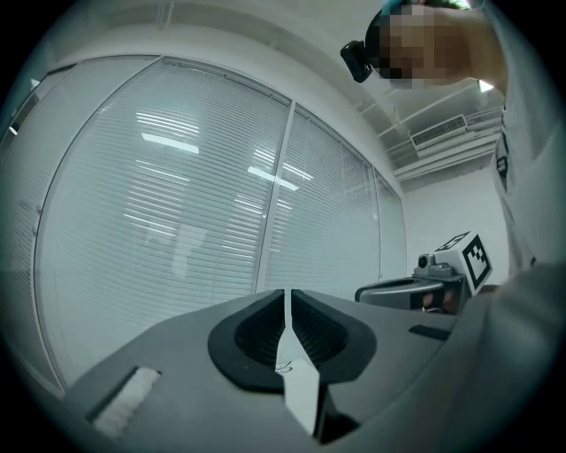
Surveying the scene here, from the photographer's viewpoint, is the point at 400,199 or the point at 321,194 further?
the point at 400,199

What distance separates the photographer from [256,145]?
62.3 cm

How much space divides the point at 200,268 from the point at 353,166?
1.35 meters

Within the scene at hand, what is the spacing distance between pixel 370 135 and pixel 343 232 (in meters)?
1.79

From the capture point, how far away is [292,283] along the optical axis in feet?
1.99

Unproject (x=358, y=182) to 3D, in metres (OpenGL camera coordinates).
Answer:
(0.665, 0.387, -1.071)

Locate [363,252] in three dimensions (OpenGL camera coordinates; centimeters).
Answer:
(61.7, -20.7, -93.3)

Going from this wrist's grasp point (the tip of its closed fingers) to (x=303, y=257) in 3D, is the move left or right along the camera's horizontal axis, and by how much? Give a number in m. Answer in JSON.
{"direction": "right", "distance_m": 0.092}

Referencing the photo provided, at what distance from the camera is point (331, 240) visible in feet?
2.55

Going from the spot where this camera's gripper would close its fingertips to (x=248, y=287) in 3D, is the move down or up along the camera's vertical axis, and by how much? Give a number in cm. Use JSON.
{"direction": "down", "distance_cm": 20.5}

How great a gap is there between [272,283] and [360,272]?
0.70 meters

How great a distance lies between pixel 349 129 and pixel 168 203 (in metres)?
1.69

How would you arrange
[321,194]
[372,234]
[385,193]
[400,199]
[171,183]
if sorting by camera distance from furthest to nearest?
[400,199] > [385,193] > [372,234] > [321,194] > [171,183]

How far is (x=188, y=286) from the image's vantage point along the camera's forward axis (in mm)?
407

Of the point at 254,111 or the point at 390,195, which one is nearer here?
the point at 254,111

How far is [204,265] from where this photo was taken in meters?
0.45

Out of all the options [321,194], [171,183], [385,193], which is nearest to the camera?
[171,183]

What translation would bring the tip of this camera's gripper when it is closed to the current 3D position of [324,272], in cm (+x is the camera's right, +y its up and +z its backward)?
(21.7, -20.7, -60.2)

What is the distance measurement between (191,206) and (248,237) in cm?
26.1

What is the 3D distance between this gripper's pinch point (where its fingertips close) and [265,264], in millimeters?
432

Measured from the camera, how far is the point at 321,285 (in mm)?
688

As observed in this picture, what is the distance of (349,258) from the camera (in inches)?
32.95

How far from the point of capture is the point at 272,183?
643 millimetres

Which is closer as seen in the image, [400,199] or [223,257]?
[223,257]

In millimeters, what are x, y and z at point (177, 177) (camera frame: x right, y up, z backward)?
(-420, 192, -427)

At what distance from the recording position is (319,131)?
932 mm

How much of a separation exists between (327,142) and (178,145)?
3.362 feet
